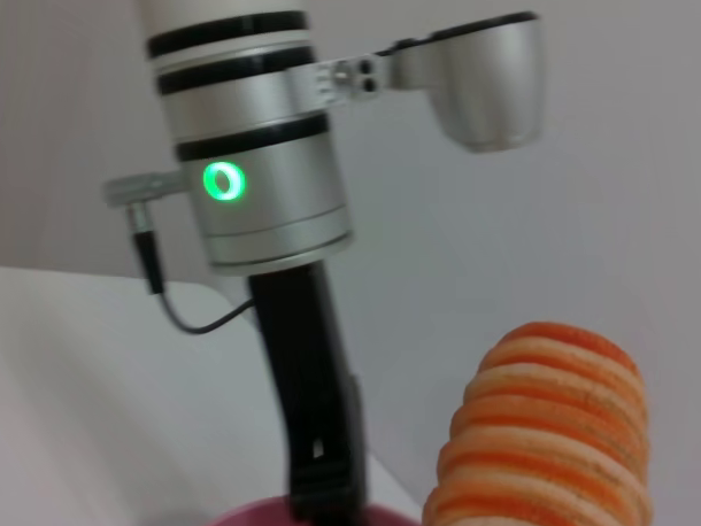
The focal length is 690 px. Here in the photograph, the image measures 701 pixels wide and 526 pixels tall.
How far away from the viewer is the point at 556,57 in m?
0.534

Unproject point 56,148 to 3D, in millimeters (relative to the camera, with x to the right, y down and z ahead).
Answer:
(-430, -168, 1031)

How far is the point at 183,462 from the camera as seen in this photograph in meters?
0.498

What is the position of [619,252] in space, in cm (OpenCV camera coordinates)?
(19.7, -0.8, 51.1)

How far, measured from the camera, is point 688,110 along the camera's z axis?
1.558 ft

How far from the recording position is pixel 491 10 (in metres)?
0.572

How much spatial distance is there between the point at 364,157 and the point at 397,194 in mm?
52

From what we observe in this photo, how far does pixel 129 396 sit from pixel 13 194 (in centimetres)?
71.0

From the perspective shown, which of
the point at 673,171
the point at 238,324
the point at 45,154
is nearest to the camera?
the point at 673,171

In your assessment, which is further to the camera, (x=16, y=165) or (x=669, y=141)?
(x=16, y=165)

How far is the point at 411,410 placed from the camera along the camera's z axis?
628 millimetres

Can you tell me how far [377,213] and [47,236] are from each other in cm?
62.9

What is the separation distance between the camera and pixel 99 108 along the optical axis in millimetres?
960

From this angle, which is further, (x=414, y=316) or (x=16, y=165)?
(x=16, y=165)

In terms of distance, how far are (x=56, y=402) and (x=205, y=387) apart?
5.07 inches

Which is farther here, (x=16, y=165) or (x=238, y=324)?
(x=16, y=165)

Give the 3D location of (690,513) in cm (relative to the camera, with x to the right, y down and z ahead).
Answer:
(23.1, 17.1, 47.6)

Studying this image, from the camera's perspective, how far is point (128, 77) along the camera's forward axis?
91.5 centimetres

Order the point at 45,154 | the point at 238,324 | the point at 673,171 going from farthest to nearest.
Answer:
the point at 45,154 → the point at 238,324 → the point at 673,171

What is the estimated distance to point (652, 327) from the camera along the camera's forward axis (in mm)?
494

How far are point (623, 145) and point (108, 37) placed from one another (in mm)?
711

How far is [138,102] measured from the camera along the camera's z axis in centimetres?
90.3
